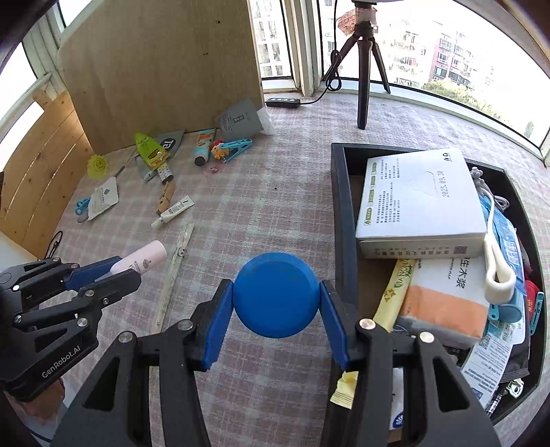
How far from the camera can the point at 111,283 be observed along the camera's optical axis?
11.2cm

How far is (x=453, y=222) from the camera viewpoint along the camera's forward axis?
0.124m

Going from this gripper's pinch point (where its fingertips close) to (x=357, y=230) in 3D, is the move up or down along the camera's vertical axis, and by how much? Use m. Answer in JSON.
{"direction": "up", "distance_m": 0.035}

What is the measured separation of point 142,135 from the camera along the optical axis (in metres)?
0.360

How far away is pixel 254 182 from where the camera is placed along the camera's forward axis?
28.1 centimetres

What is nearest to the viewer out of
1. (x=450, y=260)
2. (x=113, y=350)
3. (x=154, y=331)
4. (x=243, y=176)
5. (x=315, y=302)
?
(x=113, y=350)

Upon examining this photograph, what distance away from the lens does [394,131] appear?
11.78 inches

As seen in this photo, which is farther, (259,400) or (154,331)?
(154,331)

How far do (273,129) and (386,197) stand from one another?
0.727 ft

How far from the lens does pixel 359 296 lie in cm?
18.7

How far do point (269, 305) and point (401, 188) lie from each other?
0.163m

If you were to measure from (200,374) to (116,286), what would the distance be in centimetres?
13.0

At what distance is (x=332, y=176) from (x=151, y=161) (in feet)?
1.022

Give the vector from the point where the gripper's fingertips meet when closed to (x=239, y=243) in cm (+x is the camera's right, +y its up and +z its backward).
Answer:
(-4.3, 2.0, -11.0)

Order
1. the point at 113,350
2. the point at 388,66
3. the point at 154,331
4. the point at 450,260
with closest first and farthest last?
the point at 113,350, the point at 450,260, the point at 154,331, the point at 388,66

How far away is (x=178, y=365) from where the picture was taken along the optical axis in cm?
5.3

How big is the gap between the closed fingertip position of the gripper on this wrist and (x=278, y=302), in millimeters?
22

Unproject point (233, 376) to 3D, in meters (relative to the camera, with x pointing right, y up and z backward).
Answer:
(-0.042, -0.145, -0.170)

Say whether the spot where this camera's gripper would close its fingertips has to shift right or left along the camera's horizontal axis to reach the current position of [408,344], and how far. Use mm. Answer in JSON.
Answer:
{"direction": "right", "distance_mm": 53}

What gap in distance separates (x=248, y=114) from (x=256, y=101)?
1.27 inches

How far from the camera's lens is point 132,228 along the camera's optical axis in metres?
0.280

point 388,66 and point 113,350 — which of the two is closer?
point 113,350

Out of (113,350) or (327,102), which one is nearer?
(113,350)

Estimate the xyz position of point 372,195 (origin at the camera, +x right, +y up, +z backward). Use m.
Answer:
(0.096, 0.033, -0.192)

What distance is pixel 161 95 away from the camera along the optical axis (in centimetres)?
30.9

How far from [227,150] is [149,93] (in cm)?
23.8

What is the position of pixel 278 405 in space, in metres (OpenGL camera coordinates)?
(0.003, -0.168, -0.150)
